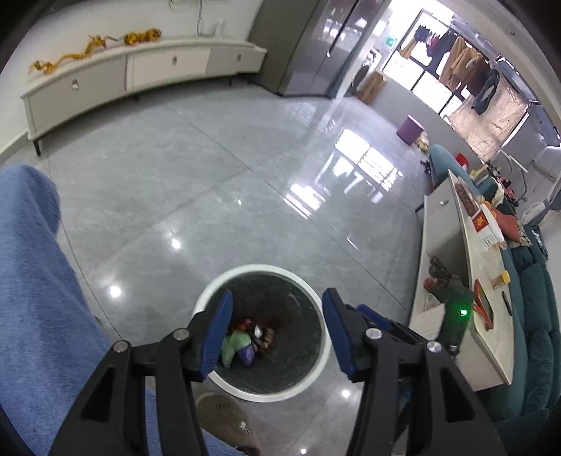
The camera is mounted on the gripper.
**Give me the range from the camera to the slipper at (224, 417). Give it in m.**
0.368

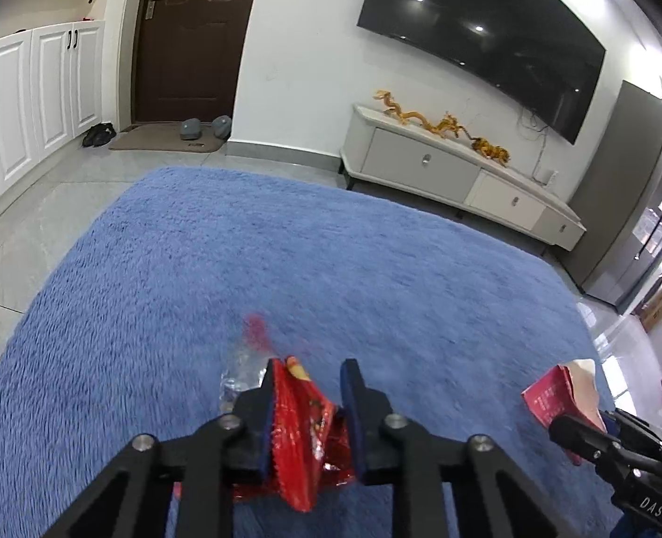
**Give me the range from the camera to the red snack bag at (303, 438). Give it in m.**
0.086

